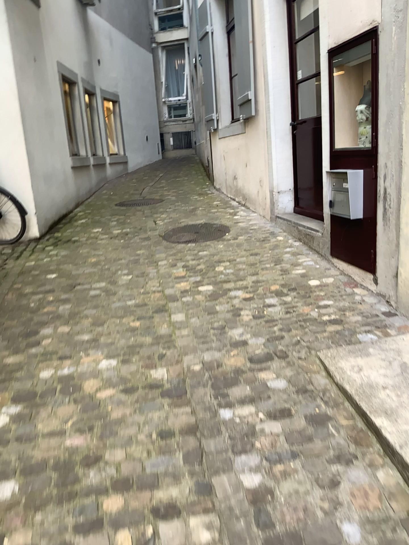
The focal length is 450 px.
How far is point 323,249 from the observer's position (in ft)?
11.9

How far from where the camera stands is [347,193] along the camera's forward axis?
3100 mm

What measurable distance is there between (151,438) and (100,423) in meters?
0.26

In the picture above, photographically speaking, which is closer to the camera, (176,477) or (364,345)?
(176,477)

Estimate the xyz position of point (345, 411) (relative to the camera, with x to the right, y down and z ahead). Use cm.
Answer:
(61, 62, 194)

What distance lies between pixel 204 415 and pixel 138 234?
3128 millimetres

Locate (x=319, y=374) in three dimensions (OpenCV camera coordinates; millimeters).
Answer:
(561, 523, 2197)

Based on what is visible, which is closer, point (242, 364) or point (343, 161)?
point (242, 364)

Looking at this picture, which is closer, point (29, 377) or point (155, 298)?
point (29, 377)

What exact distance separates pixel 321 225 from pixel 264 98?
1.73m

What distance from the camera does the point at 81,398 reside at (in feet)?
7.25

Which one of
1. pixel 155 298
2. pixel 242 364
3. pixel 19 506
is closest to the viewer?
pixel 19 506

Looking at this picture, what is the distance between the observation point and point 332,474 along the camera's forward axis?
1.65 meters

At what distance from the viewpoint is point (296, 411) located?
199 centimetres

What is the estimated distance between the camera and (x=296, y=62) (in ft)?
14.8

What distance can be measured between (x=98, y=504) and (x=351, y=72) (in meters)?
3.04

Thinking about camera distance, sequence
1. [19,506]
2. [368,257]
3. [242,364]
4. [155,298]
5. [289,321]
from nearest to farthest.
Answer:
[19,506] < [242,364] < [289,321] < [368,257] < [155,298]

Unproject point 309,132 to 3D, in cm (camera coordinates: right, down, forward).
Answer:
(102, -131, 442)

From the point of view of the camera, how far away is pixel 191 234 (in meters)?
4.70

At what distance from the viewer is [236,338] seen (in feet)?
8.57

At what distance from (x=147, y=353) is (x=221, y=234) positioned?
227 cm

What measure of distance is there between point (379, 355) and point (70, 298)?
2.20m

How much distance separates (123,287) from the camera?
3.50 metres
